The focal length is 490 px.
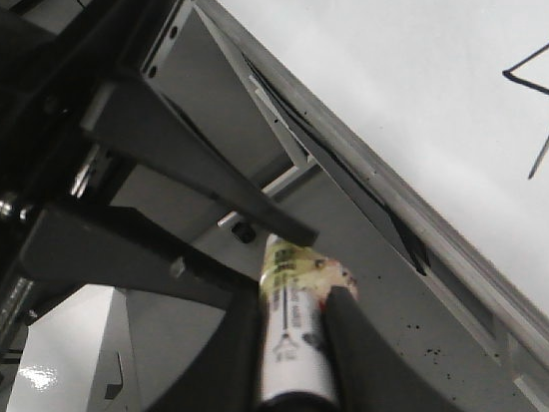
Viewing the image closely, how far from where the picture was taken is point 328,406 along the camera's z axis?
8.1cm

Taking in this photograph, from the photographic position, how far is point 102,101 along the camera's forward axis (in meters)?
0.14

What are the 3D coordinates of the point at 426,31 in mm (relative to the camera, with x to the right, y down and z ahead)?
(84, -96, 265)

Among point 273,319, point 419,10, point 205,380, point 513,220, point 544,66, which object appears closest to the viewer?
point 205,380

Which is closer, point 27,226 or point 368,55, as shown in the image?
point 27,226

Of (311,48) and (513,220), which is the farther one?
(311,48)

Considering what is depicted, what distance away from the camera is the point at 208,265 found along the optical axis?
164mm

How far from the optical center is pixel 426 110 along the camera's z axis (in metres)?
0.27

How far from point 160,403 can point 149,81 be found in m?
0.10

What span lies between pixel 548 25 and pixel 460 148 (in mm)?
71

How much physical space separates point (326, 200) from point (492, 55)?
1.15 m

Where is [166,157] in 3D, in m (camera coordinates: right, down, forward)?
(-0.030, -0.014, 0.138)

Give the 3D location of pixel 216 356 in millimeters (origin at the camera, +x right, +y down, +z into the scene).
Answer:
(-10, 26, 84)

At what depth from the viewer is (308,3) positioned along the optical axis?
35.8 cm

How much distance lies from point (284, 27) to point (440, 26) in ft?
0.54

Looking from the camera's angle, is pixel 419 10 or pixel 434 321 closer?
pixel 419 10

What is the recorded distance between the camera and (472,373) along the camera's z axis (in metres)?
1.05

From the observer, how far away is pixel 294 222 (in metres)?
0.14

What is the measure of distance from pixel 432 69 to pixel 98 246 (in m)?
0.20

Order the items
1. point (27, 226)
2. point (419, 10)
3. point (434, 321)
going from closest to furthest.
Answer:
point (27, 226) < point (419, 10) < point (434, 321)

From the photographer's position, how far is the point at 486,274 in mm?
251

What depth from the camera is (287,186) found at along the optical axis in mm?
1441
